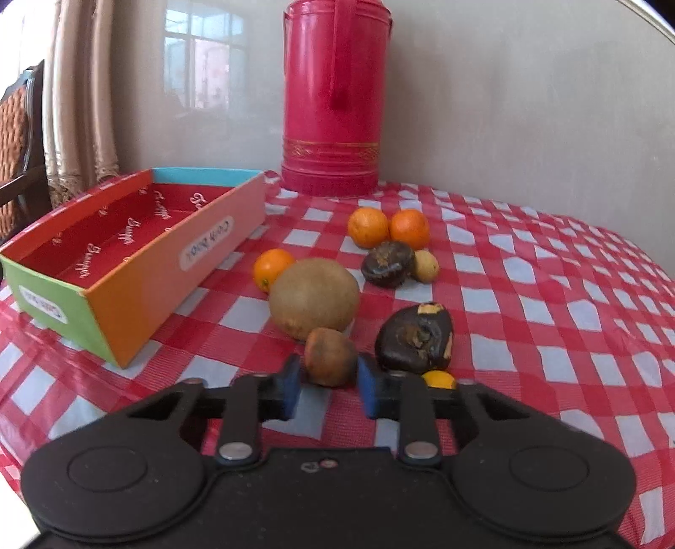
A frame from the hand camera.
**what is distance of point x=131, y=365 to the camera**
About 0.147 metres.

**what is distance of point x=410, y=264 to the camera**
About 0.213 metres.

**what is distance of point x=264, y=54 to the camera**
About 0.414 metres.

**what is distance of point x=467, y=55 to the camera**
About 0.353 metres.

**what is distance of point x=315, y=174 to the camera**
About 0.369 metres.

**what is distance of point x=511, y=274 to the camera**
About 0.250 metres.

